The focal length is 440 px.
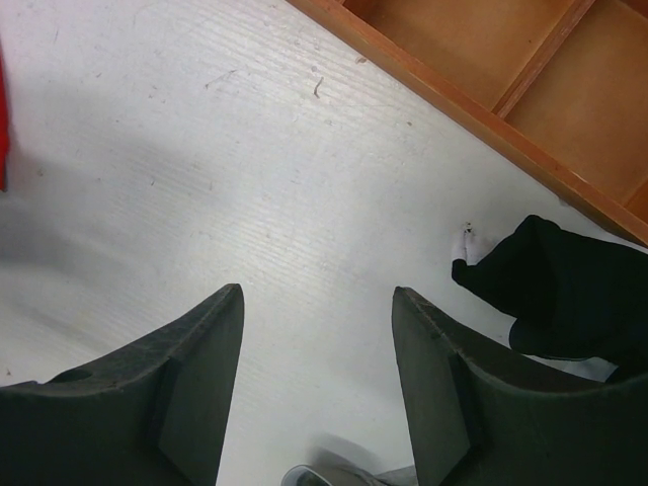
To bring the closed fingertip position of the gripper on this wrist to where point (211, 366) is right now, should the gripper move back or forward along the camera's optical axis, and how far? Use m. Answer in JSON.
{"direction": "back", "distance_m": 0.044}

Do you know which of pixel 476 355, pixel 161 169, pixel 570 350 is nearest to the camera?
pixel 476 355

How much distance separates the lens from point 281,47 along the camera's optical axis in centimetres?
24.4

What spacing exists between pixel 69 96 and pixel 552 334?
1.001ft

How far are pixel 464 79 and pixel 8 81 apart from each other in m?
0.281

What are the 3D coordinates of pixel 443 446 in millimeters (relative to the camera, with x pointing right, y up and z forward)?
(24, -40, 87)

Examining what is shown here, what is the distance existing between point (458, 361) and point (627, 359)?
197 mm

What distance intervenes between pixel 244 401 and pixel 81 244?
151 millimetres

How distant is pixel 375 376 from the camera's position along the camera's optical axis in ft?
0.892

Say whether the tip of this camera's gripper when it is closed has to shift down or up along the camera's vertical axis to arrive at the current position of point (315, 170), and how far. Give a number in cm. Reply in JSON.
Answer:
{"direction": "up", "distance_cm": 6.0}

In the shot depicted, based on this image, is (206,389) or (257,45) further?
(257,45)

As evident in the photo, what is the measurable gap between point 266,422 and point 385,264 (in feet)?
0.443

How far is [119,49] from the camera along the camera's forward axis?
0.859 ft

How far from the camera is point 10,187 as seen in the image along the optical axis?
0.295m

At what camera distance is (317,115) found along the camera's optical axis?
248mm

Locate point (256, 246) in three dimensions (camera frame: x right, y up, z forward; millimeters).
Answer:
(-41, -2, 270)

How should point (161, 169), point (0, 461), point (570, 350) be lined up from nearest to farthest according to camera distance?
point (0, 461) < point (570, 350) < point (161, 169)

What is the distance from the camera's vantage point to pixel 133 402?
62 millimetres

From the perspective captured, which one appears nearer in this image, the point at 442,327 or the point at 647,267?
the point at 442,327

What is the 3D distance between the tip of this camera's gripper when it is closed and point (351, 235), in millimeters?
112

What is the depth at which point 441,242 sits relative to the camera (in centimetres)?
24.9

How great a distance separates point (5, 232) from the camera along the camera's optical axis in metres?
0.302

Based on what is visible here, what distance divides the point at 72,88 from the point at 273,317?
0.626 ft

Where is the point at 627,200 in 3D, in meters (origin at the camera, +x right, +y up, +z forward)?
(0.155, 0.022, 0.223)

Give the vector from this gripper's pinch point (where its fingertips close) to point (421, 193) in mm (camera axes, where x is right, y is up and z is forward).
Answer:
(57, 45, 96)

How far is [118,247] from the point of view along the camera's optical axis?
0.288 metres
